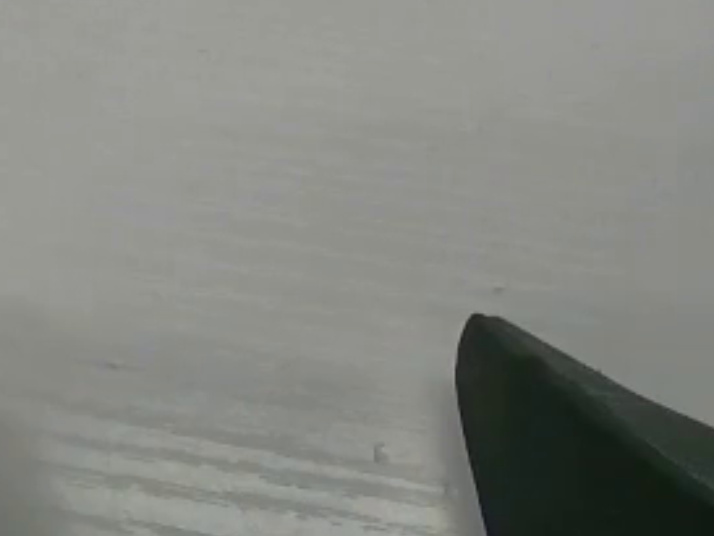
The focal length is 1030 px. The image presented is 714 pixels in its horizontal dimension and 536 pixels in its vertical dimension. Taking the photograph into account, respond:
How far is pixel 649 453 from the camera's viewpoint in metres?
0.10

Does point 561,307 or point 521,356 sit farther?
point 561,307

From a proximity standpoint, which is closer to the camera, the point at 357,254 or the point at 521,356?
the point at 521,356

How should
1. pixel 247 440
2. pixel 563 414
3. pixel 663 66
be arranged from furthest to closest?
pixel 663 66 → pixel 247 440 → pixel 563 414

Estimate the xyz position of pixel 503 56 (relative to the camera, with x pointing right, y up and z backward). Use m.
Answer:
(0.027, 0.041, -0.201)

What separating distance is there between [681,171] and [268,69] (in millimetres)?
78

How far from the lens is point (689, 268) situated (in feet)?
0.61

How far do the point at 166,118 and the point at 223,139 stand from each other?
13mm

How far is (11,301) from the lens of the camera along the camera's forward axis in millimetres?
185

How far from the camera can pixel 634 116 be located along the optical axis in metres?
0.20

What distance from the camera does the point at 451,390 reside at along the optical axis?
0.18 m

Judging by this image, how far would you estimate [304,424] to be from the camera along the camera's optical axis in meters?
0.18

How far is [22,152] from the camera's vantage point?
0.641 feet

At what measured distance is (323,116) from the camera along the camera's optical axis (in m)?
0.20

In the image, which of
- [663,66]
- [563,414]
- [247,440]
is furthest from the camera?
[663,66]

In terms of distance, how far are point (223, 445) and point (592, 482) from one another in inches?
3.26

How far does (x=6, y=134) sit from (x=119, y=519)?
0.261 feet

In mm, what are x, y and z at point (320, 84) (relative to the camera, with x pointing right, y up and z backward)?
(-7, 36, -200)

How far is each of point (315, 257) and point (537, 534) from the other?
3.03 inches

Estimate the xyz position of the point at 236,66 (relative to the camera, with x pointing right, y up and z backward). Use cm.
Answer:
(-2.4, 4.0, -20.1)

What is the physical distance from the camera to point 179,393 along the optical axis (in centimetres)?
17.9

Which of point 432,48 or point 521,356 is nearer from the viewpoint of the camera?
point 521,356

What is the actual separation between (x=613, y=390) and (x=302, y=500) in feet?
0.23
